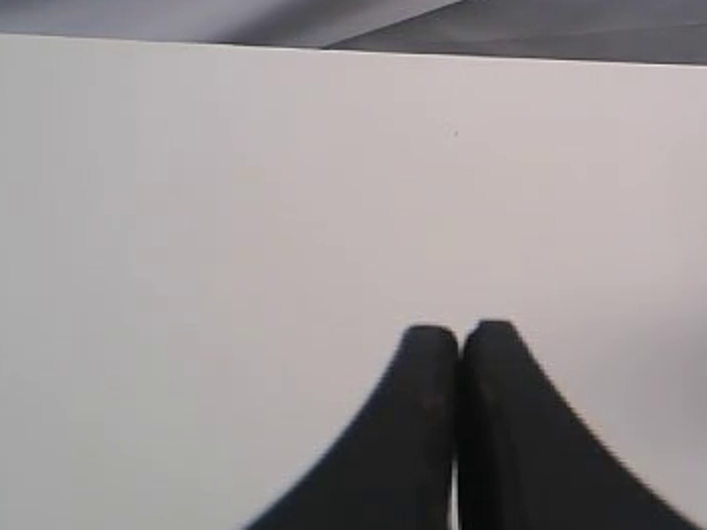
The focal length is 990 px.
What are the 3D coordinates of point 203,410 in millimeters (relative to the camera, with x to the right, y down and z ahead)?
(-58, 57, 406)

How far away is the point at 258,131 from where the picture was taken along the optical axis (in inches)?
23.75

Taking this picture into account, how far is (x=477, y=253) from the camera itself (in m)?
0.484

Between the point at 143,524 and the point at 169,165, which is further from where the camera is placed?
the point at 169,165

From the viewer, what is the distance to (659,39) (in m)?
1.156

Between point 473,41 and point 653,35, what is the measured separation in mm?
222

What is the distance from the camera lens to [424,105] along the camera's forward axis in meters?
0.624

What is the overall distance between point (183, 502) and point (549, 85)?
0.388 metres

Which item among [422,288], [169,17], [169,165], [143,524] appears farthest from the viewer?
[169,17]

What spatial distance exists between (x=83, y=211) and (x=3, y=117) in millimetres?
140

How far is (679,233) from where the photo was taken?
1.599 feet

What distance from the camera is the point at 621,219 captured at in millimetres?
502

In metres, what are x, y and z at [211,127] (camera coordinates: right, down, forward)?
(-0.086, -0.084, 0.611)

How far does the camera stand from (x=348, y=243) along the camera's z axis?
1.632ft

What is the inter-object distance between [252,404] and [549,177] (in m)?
0.224

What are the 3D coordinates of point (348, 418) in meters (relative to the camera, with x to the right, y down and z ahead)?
(-0.001, 0.059, 0.396)

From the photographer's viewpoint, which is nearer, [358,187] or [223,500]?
[223,500]

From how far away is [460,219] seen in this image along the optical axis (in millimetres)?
510

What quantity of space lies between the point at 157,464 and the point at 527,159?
0.909 ft

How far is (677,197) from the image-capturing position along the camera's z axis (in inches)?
20.31

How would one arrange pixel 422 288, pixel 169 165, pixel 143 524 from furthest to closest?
pixel 169 165
pixel 422 288
pixel 143 524

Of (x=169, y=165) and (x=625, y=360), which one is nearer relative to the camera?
(x=625, y=360)

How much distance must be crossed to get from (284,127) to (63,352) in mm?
218
